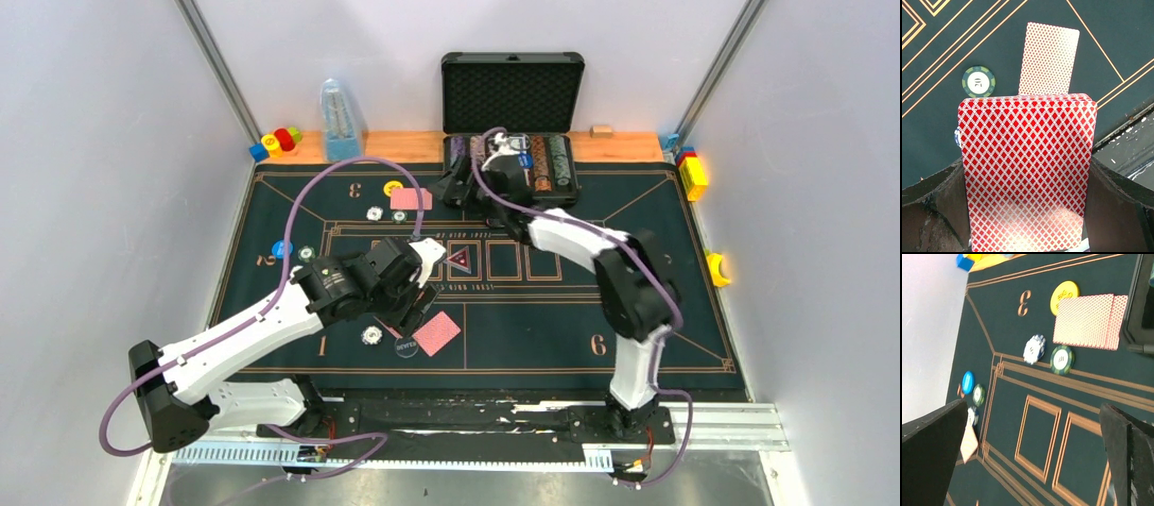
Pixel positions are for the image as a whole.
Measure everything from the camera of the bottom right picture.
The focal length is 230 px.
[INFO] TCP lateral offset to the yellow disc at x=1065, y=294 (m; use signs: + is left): -0.039
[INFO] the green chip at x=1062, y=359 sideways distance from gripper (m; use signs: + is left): -0.035
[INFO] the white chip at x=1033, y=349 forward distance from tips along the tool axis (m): 0.183
